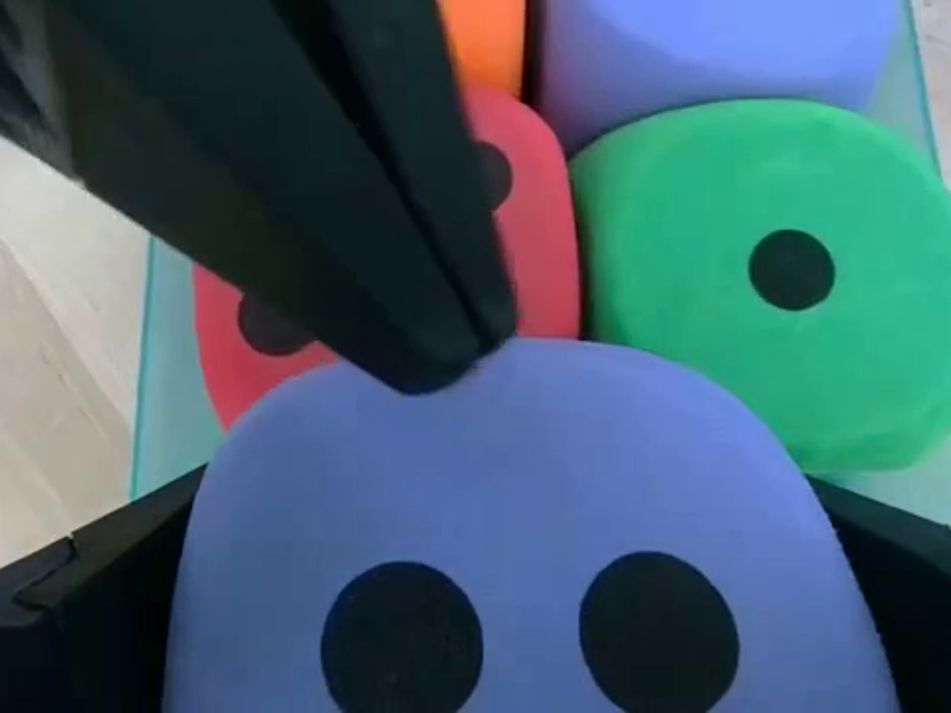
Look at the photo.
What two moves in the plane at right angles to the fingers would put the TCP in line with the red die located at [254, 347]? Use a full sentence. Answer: Along its own axes, the gripper should go toward the red die located at [254, 347] by 1.7 inches left and 0.7 inches up.
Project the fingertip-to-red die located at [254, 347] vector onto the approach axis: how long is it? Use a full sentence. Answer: In the pointing direction, the distance still to close between the jaws and the red die located at [254, 347] is 0.7 inches.
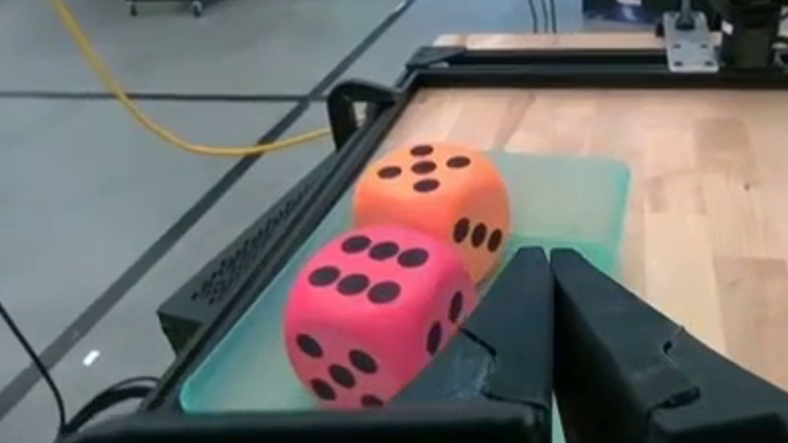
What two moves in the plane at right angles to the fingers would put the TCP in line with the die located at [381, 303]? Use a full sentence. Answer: Along its own axes, the gripper should go toward the die located at [381, 303] by 2.4 inches left and 4.5 inches down.
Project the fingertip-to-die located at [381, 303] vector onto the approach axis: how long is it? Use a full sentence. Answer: In the pointing direction, the distance still to close between the jaws and the die located at [381, 303] is 6.7 inches.
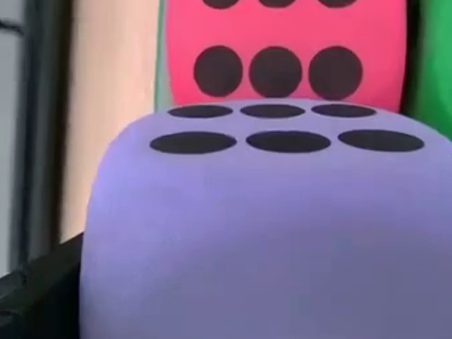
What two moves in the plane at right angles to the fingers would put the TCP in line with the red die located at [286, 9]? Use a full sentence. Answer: Along its own axes, the gripper should go toward the red die located at [286, 9] by 0.1 inches left and 2.1 inches up.
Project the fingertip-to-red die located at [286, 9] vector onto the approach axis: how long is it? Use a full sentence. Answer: In the pointing direction, the distance still to close between the jaws and the red die located at [286, 9] is 0.4 inches.
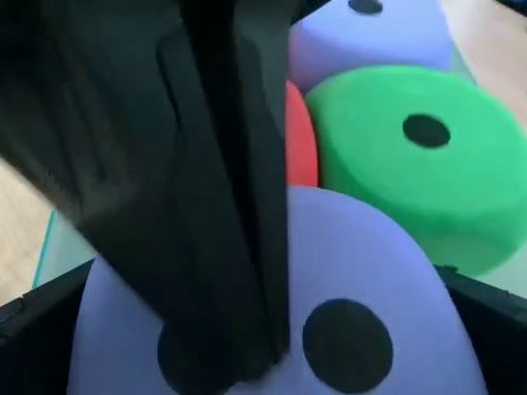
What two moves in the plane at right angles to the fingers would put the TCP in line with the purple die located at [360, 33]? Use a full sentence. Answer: Along its own axes, the gripper should go toward the purple die located at [360, 33] by 1.9 inches right and 2.8 inches up.
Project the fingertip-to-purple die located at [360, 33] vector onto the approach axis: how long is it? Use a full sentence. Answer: In the pointing direction, the distance still to close between the jaws and the purple die located at [360, 33] is 2.5 inches.
